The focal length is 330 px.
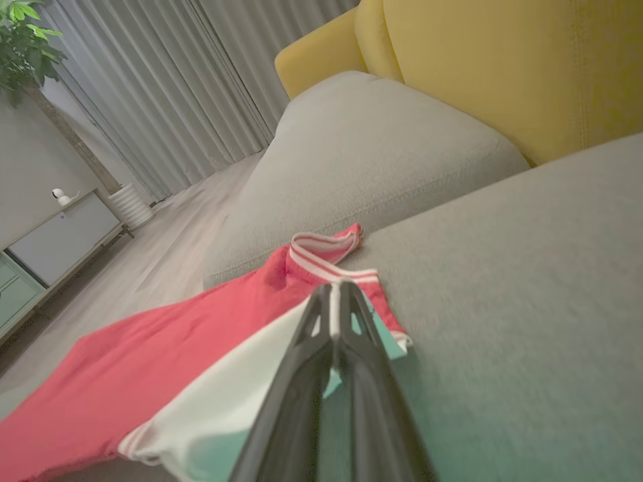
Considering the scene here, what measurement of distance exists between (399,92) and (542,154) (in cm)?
53.3

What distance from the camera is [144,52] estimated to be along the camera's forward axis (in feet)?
10.424

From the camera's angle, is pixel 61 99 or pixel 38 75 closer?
pixel 38 75

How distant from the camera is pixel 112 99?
11.073 ft

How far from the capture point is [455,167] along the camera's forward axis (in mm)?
456

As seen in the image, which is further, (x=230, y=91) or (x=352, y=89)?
(x=230, y=91)

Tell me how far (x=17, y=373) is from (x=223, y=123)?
2.704 meters

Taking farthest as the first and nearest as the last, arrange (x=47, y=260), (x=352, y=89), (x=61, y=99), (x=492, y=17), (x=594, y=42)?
1. (x=61, y=99)
2. (x=47, y=260)
3. (x=352, y=89)
4. (x=492, y=17)
5. (x=594, y=42)

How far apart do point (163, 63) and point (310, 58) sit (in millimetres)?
1621

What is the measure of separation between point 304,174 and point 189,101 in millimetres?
3277

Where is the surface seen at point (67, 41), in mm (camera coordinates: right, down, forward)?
(-2318, -1830, 3124)

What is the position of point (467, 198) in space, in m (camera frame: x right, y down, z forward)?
(0.144, -0.042, 0.322)

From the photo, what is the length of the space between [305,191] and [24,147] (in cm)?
306.9

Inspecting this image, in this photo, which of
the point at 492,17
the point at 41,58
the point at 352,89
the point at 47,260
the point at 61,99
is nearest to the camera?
the point at 492,17

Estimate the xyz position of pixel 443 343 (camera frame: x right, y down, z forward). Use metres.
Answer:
(0.068, 0.057, 0.176)

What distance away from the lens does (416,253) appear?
0.264 meters

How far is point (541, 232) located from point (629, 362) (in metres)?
0.110

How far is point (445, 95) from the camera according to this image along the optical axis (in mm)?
825

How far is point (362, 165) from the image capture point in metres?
0.548

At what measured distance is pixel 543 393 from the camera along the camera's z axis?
13.2cm

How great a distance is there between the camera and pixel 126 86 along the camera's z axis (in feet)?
10.897

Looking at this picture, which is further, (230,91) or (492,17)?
(230,91)

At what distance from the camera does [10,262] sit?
190.6 centimetres
